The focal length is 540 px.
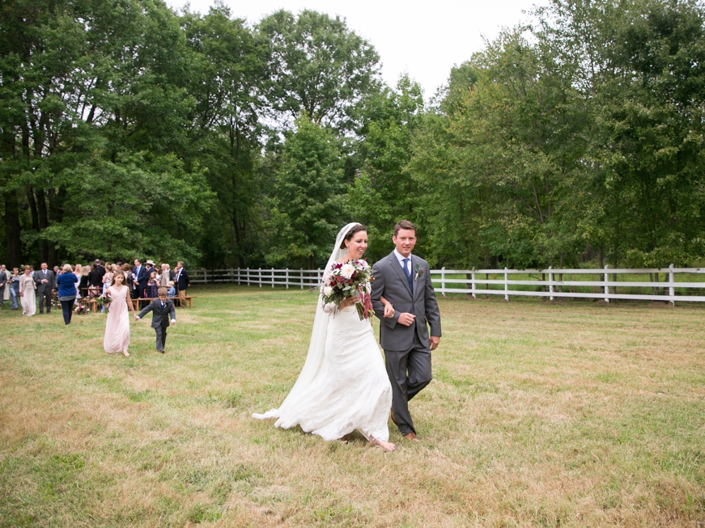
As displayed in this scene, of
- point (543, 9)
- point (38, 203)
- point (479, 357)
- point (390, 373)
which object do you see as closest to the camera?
point (390, 373)

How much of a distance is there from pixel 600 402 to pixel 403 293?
2.87 m

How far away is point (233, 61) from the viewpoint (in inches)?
1525

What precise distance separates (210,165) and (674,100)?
27908 mm

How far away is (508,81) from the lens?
814 inches

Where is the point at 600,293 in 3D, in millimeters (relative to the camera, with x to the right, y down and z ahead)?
(9083, 1070, 19434)

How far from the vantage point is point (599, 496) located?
3.69 m

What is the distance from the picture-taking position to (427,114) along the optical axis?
31.4 metres

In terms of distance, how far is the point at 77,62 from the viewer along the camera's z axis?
2508cm

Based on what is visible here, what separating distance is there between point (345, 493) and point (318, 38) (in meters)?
43.1

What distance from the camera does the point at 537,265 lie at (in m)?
27.9

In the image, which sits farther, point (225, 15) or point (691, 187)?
point (225, 15)

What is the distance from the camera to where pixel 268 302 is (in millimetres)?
23192

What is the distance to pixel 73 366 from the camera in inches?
366

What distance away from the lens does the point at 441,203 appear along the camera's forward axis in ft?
80.3

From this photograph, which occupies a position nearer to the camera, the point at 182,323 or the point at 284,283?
the point at 182,323

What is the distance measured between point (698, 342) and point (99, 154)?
25277 mm

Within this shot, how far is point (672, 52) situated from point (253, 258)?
31.6m

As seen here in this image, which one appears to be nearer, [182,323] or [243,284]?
[182,323]

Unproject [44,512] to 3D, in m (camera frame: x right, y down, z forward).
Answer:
(-2.13, 1.72, 3.76)

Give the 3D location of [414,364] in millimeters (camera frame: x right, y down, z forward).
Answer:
(597, 974, 5186)

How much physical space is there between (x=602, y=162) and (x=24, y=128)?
25895 millimetres

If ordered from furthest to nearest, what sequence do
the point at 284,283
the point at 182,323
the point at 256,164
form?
the point at 256,164 > the point at 284,283 > the point at 182,323
